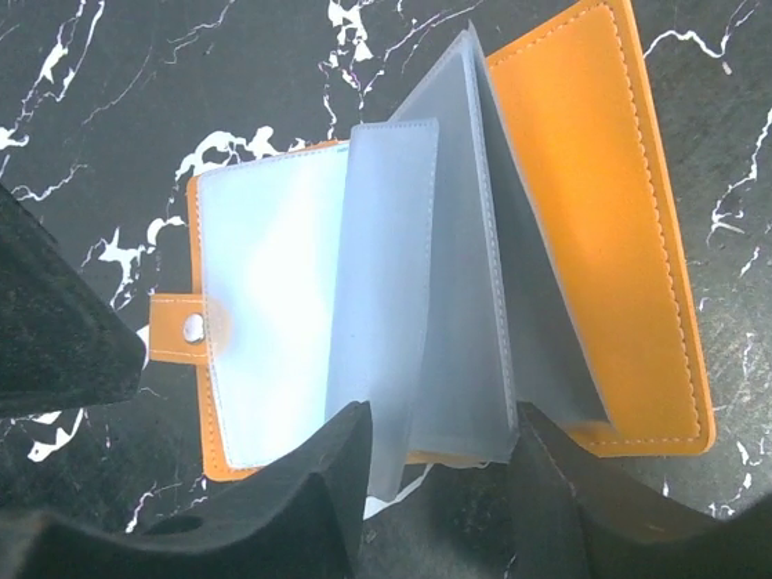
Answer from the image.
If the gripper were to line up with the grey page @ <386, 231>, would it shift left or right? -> Should be left.
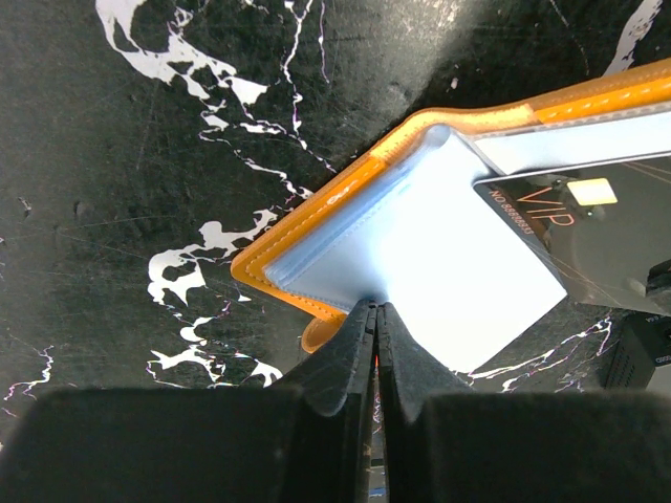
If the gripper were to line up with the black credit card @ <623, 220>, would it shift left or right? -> Should be right.
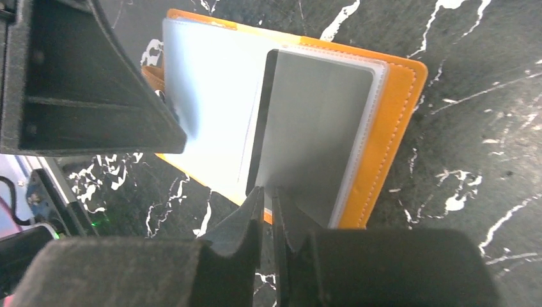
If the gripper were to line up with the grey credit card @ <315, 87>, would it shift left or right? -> Should be right.
